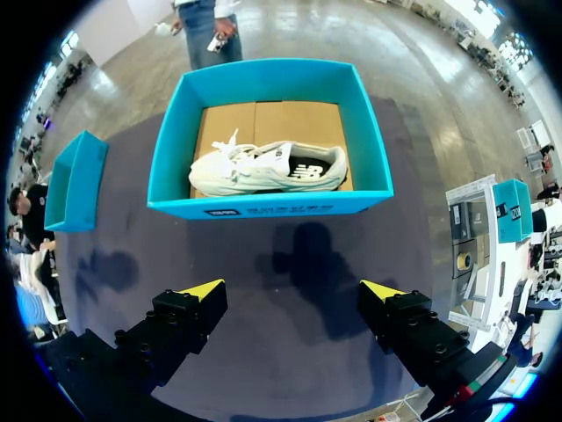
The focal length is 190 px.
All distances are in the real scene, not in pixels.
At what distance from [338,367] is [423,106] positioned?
7.671 ft

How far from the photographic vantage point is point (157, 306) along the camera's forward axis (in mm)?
63

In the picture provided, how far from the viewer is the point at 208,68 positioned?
0.259 meters

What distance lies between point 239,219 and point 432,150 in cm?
57.6

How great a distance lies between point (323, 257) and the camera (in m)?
0.359

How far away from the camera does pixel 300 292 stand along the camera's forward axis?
1.138 ft

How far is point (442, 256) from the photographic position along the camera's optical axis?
0.377 metres

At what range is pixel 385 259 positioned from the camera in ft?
1.200

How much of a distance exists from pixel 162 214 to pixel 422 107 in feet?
7.697

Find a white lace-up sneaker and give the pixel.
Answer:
(264,168)

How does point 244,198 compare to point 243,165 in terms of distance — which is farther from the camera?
point 243,165

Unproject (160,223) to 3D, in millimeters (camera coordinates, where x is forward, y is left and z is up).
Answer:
(347, 308, -17)

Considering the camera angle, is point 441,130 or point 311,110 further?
point 441,130

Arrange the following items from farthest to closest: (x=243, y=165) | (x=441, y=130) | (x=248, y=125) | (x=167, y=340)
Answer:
(x=441, y=130)
(x=248, y=125)
(x=243, y=165)
(x=167, y=340)

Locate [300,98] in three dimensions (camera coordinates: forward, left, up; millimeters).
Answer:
(395, -18, 292)

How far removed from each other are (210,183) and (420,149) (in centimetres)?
54.1

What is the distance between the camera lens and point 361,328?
340 millimetres

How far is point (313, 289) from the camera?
34.9cm
